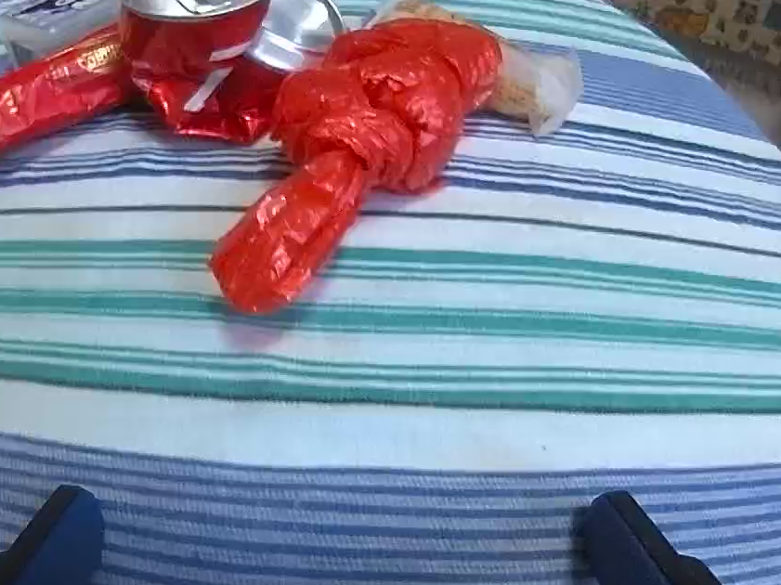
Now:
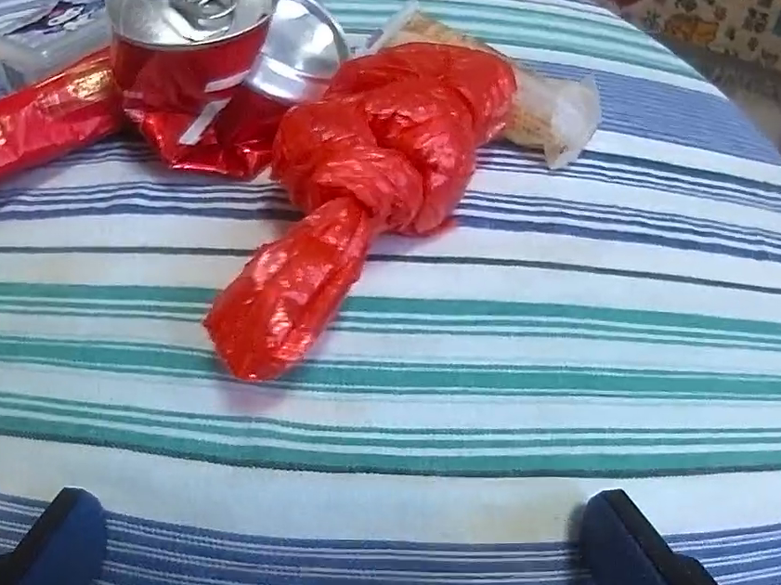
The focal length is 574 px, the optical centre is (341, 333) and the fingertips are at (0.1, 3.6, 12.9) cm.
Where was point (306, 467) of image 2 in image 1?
[303, 399]
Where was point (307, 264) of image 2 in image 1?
[306, 207]
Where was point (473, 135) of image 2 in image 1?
[460, 100]
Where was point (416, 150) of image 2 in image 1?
[407, 111]
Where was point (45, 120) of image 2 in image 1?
[55, 91]
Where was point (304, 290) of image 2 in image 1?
[303, 231]
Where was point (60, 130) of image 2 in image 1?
[70, 100]
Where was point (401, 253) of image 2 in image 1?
[393, 209]
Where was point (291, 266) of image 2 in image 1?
[290, 208]
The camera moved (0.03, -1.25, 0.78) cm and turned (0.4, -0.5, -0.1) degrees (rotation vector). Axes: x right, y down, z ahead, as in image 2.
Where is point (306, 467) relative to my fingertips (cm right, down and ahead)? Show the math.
In image 1: (303, 399)
Lens distortion: small
Without the rotation = (303, 399) rotated by (-0.4, 0.5, 0.1) degrees = (308, 403)
Disparity in y = 403 - 467 = -64 px
Pixels from centre = 403 - 333 = 70 px
Depth = (focal length · move down - pixels from centre · move ahead) / disparity = (574 · (-1.25) - 70 · 0.78) / (-64) = (-717.5 - 54.6) / (-64) = -772.1 / (-64) = 12.1 cm
Right of the camera = (x - centre x) · depth / focal length = (306 - 341) · 12.1 / 574 = -0.7 cm
Down from the camera = (y - centre y) · depth / focal length = (467 - 333) · 12.1 / 574 = 2.8 cm
From the fingertips = (right, down, depth) - fingertips = (-0.7, 2.8, 12.1) - (0.1, 3.6, 12.9) = (-0.8, -0.8, -0.8) cm
Between the fingers? yes
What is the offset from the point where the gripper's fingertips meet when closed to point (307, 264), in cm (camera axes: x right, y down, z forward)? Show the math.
In image 1: (306, 207)
Lens distortion: small
Without the rotation = (306, 207) rotated by (-0.4, 0.5, 0.1) degrees = (311, 211)
Disparity in y = 211 - 264 = -53 px
Pixels from centre = 211 - 333 = -122 px
Depth = (focal length · move down - pixels from centre · move ahead) / disparity = (574 · (-1.25) - (-122) · 0.78) / (-53) = (-717.5 - (-95.16)) / (-53) = -622.34 / (-53) = 11.7 cm
Right of the camera = (x - centre x) · depth / focal length = (307 - 341) · 11.7 / 574 = -0.7 cm
Down from the camera = (y - centre y) · depth / focal length = (264 - 333) · 11.7 / 574 = -1.4 cm
From the fingertips = (right, down, depth) - fingertips = (-0.7, -1.4, 11.7) - (0.1, 3.6, 12.9) = (-0.8, -5.0, -1.2) cm
Between the fingers? no
